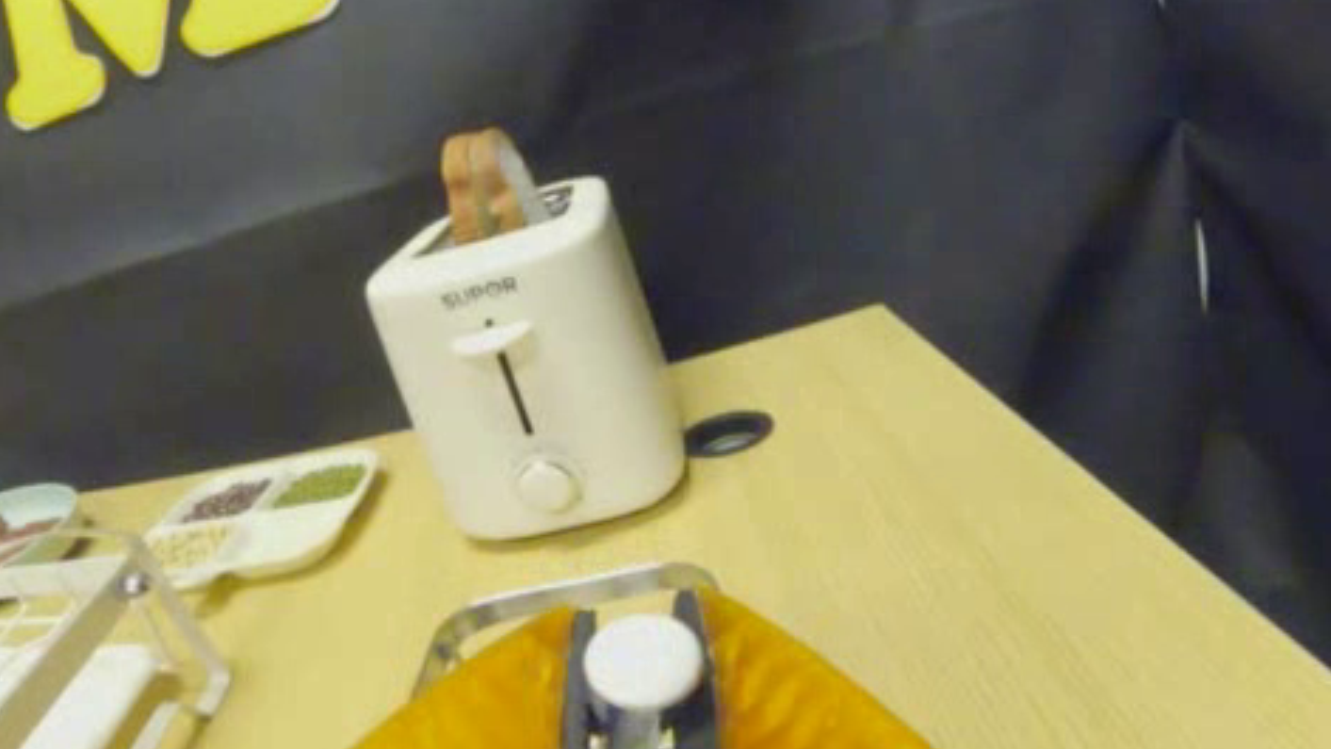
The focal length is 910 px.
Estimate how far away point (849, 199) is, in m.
0.75
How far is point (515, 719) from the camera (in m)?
0.10
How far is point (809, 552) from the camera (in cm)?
34.6
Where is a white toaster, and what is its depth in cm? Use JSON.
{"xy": [518, 337], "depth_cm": 39.1}
